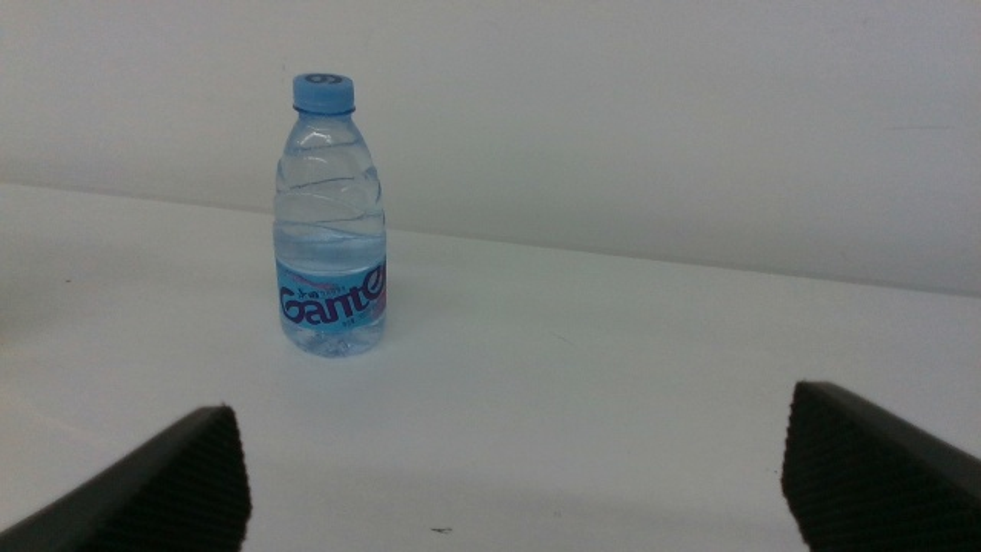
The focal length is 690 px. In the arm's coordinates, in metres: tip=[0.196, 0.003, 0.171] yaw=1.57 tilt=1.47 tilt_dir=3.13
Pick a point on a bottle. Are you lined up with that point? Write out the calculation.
Bottle: at (328, 227)
Spot straight below the gripper: below the picture
Gap right in the picture ≈ -0.088 m
Gap up in the picture ≈ 0.266 m
Picture right, in the arm's axes = (cos(yaw), sin(yaw)) = (cos(1.57), sin(1.57)) = (0.001, 1.000)
Picture up, in the arm's axes = (-sin(yaw), cos(yaw)) = (-1.000, 0.001)
Move = gap right · picture right + gap up · picture up = -0.088 · (0.001, 1.000) + 0.266 · (-1.000, 0.001) = (-0.266, -0.088) m
Goal = tip + move = (0.196, 0.003) + (-0.266, -0.088) = (-0.070, -0.085) m
Length of the move = √((-0.266)² + (-0.088)²) = 0.280 m
Lined up (within 0.02 m)? 0.280 ≥ 0.02, so no
